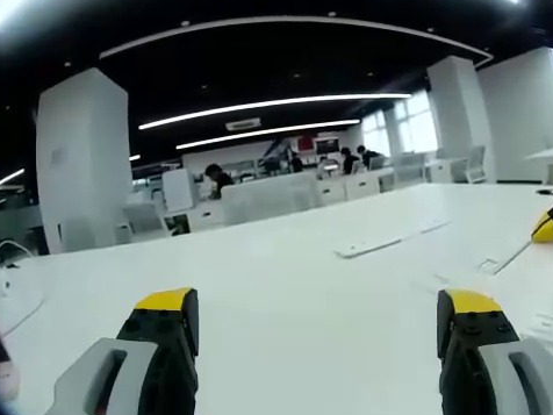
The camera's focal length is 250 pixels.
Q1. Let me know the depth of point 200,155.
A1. Approx. 506.6 cm.

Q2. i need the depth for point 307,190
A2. Approx. 121.6 cm.

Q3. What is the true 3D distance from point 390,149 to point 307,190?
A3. Approx. 469.5 cm.

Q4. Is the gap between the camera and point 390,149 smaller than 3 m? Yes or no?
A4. No.

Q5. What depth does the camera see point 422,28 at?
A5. Approx. 233.3 cm.

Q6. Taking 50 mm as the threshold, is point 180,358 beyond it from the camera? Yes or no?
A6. Yes.

